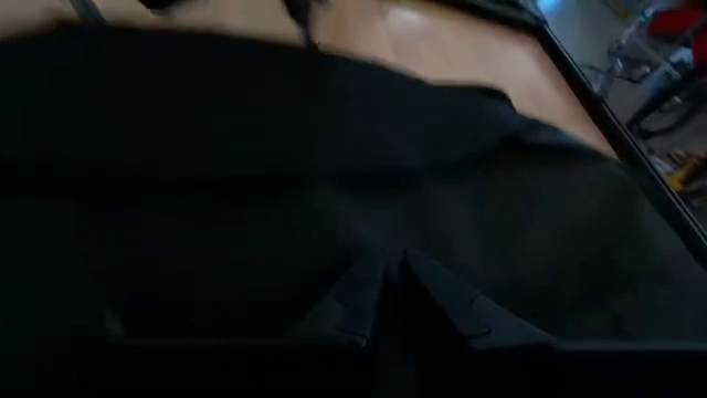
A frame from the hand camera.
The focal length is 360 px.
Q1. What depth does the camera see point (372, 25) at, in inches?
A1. 17

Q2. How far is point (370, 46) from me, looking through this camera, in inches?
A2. 16

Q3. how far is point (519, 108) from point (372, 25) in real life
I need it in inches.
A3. 8

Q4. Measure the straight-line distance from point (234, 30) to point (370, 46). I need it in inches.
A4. 6

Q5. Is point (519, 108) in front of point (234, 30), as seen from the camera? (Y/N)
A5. N.

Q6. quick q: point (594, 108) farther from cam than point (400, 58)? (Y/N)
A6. Y.

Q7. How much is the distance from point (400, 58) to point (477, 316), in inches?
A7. 15

